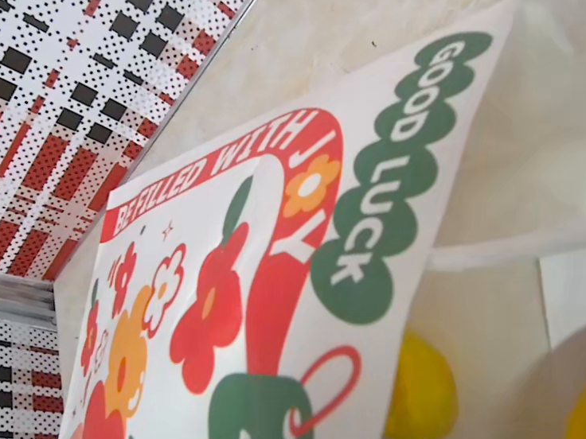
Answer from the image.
measured depth of point (323, 228) (centimeters)	11.6
point (261, 168) camera distance (centimeters)	15.5
point (442, 151) depth estimate (centimeters)	10.7
viewer distance to point (103, 171) (centimeters)	61.8
farther one between point (482, 424) and point (369, 399)	point (482, 424)
point (414, 176) depth from viewpoint (centimeters)	10.7
